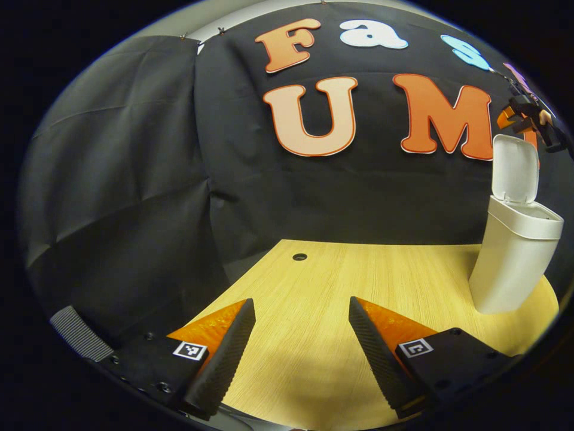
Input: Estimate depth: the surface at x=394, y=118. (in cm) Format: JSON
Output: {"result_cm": 45.1}
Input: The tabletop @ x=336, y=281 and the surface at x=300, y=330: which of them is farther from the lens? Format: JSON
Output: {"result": "tabletop @ x=336, y=281"}
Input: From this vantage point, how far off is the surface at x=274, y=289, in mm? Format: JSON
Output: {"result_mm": 491}
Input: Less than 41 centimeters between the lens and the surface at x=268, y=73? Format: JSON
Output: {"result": false}
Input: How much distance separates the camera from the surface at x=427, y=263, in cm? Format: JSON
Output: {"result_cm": 47.1}
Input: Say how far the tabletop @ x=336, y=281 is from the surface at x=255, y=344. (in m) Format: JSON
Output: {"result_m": 0.296}
